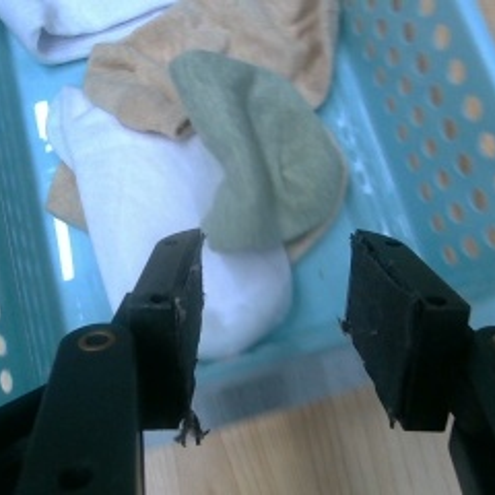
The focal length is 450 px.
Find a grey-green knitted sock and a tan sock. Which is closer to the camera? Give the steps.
Grey-green knitted sock: at (258, 126), depth ≈ 18.7 cm
Tan sock: at (273, 34), depth ≈ 22.0 cm
Compare the depths: 18.7 < 22.0
Answer: grey-green knitted sock
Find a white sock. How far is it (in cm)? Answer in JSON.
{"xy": [149, 176], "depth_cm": 19.5}
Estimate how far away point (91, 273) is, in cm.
21.0
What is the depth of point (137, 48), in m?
0.227
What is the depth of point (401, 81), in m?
0.196
